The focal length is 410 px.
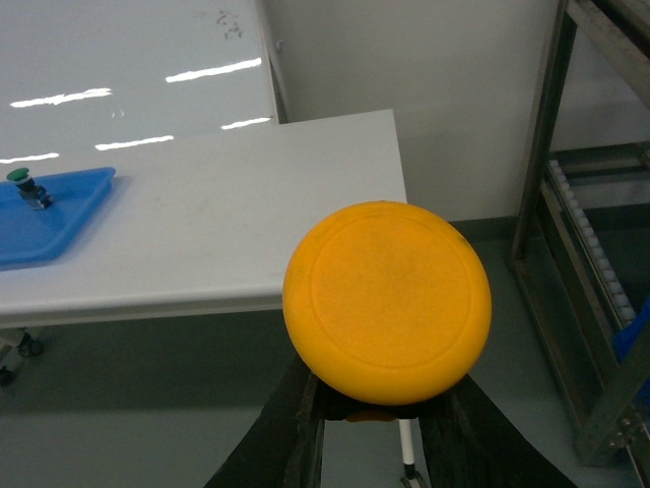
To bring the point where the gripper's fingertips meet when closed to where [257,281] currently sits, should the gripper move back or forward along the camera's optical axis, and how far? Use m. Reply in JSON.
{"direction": "forward", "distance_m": 0.445}

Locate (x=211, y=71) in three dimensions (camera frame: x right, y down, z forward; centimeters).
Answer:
(-26.1, -39.5, 87.9)

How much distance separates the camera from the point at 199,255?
605 mm

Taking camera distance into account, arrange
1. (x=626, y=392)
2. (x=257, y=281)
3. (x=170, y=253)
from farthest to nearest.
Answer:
1. (x=626, y=392)
2. (x=170, y=253)
3. (x=257, y=281)

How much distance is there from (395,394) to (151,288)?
0.569m

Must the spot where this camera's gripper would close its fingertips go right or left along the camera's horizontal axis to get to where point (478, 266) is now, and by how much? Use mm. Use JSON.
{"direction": "right", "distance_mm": 18}

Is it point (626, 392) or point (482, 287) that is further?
point (626, 392)

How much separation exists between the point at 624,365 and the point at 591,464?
338 mm

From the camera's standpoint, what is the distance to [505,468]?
0.203ft

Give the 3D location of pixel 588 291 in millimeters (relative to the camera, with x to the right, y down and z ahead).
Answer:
(599, 86, 955)

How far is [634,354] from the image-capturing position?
68.9 centimetres

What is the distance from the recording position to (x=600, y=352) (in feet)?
2.944

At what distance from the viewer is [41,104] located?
934mm

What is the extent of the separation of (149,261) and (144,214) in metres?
0.137

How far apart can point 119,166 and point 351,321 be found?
940 millimetres

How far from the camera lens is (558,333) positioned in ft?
3.820

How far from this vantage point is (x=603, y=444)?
2.770ft

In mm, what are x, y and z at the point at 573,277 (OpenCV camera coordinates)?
(597, 56, 1012)

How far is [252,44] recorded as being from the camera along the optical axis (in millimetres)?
856

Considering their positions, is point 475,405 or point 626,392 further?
point 626,392

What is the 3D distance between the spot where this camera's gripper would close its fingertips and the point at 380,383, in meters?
0.035

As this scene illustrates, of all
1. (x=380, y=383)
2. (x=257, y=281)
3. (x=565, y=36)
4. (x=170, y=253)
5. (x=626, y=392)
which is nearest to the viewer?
(x=380, y=383)

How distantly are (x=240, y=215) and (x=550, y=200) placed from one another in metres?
0.902

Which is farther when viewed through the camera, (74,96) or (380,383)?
(74,96)

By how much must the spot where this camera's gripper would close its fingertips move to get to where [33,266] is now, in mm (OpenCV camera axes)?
(-487, -3, 550)

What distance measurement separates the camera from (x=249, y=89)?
34.80 inches

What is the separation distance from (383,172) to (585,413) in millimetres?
776
